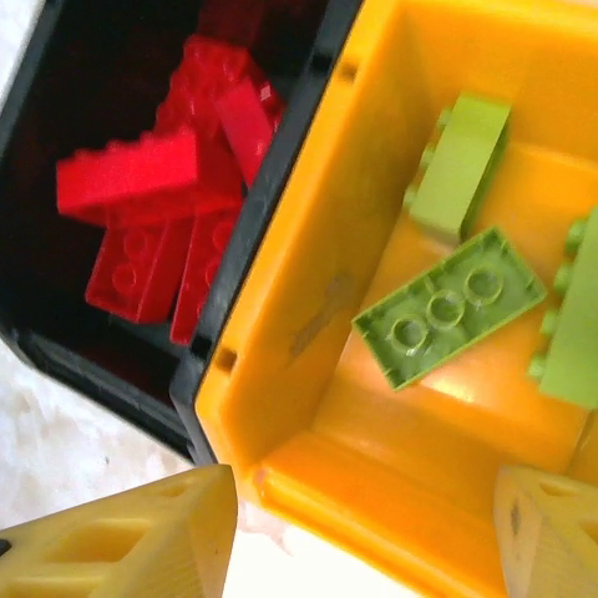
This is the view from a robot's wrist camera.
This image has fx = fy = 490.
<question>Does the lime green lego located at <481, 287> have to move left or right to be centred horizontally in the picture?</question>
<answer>Left</answer>
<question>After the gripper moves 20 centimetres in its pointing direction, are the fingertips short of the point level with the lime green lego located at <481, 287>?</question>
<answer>No</answer>
